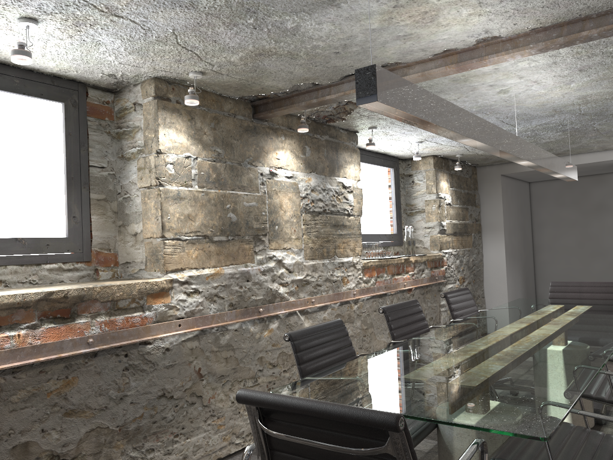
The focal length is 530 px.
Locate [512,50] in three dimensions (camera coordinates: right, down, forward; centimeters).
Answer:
(96, -83, 247)

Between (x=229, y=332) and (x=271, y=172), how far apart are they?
3.55 ft

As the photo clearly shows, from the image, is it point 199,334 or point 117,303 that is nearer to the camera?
point 117,303

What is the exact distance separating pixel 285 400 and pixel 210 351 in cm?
180

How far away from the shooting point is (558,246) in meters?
7.55

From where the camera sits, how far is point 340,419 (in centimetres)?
121

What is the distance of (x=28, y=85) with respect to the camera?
8.66 ft

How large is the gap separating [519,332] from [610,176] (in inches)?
214

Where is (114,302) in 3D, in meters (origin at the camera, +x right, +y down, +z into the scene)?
(-0.91, 0.34, 2.53)

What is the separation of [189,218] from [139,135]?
53cm

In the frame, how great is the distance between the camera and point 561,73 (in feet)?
10.2

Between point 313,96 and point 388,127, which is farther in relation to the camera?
point 388,127

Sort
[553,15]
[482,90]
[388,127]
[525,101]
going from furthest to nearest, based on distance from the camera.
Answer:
1. [388,127]
2. [525,101]
3. [482,90]
4. [553,15]

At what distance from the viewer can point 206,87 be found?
10.1 feet

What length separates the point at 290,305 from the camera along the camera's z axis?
11.7ft

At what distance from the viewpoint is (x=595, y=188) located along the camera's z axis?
7268 mm

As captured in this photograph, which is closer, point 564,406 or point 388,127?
point 564,406

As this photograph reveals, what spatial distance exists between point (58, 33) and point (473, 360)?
2204 millimetres

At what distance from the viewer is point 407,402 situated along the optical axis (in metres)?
1.64

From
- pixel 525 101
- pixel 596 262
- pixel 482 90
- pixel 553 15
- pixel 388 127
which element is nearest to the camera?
pixel 553 15

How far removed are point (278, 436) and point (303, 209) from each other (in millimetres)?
2574

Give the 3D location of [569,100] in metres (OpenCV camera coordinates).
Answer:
(1.84, -0.91, 3.71)

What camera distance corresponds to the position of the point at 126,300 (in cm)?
258
